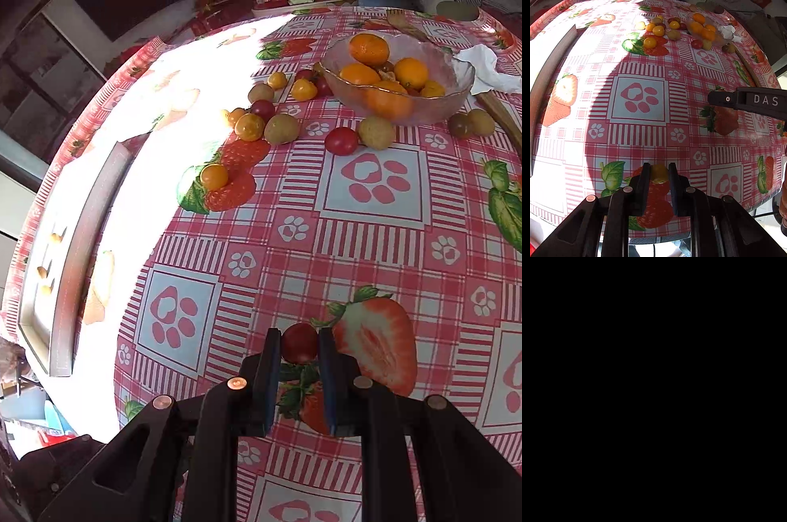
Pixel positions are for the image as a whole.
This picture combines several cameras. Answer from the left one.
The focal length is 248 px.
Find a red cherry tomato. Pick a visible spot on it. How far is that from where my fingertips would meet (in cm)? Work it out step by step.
Where the fingertips would meet: pixel (299, 342), depth ≈ 12.9 cm
Red cherry tomato: pixel (299, 344), depth ≈ 11.7 cm
Forward = object depth - fingertip depth = 11.7 - 12.9 = -1.2 cm
Right of the fingertips ≈ 0.0 cm
Down from the fingertips ≈ -0.3 cm
Distance = √(forward² + right² + down²) = √((-1.2)² + 0.0² + (-0.3)²) = 1.2 cm
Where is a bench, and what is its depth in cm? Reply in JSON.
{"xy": [385, 249], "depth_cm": 14.0}
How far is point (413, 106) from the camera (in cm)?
12.2
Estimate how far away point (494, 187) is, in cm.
13.1
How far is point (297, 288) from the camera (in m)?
0.147
